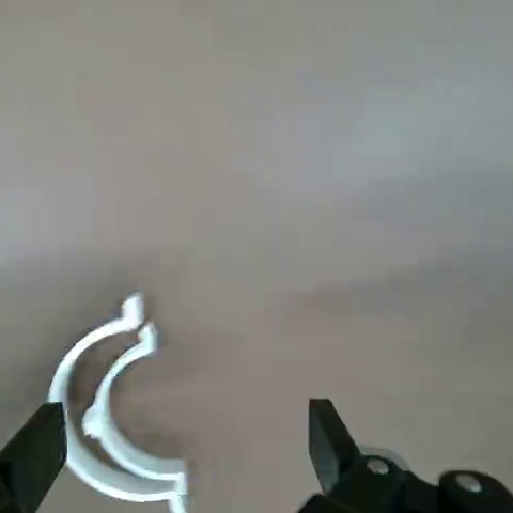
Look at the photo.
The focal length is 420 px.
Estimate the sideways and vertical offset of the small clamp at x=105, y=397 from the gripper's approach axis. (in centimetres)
9.4 centimetres to the left, 10.2 centimetres down
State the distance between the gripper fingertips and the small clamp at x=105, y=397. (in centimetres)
26.0 centimetres
